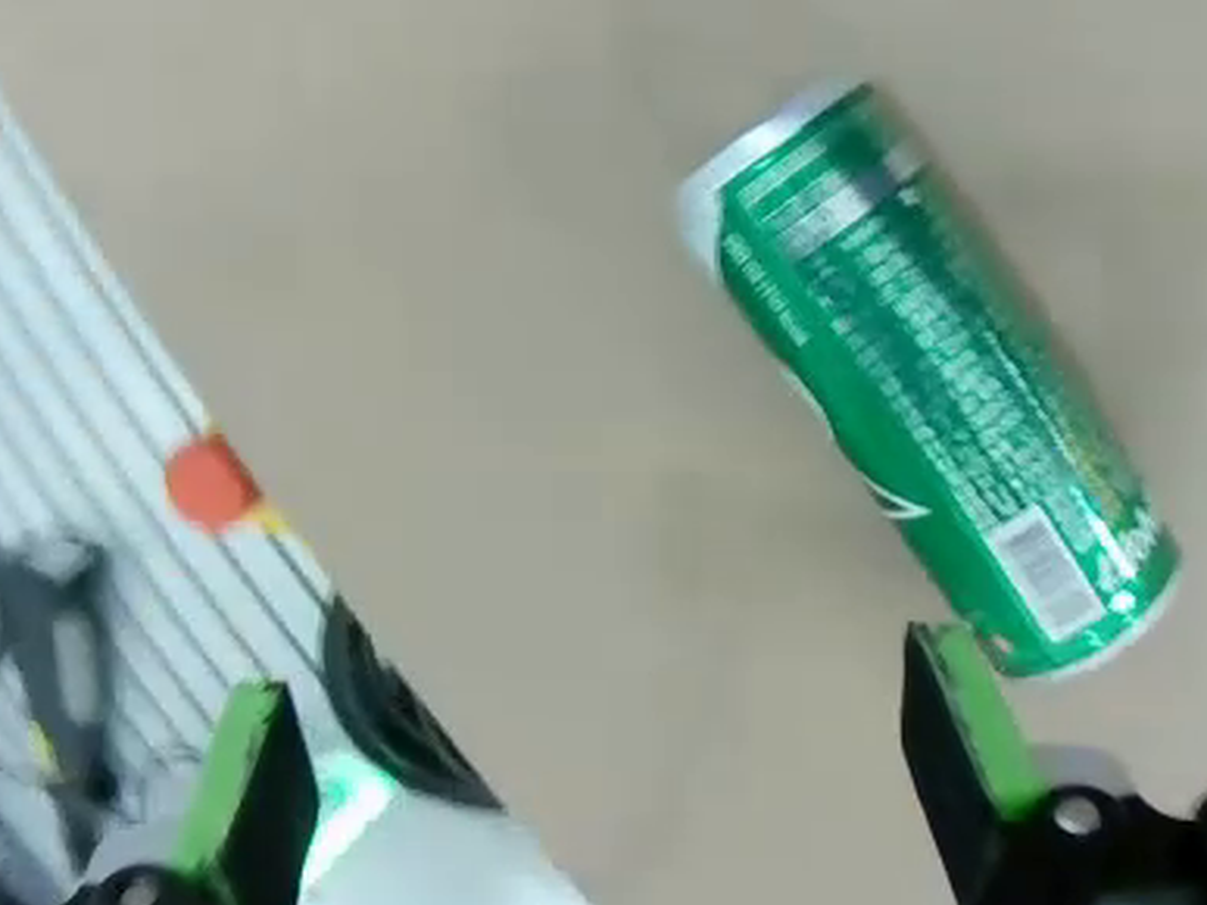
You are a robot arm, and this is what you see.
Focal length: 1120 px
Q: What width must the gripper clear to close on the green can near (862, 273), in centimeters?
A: Approx. 5.1 centimeters
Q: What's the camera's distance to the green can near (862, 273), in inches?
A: Approx. 8.6 inches
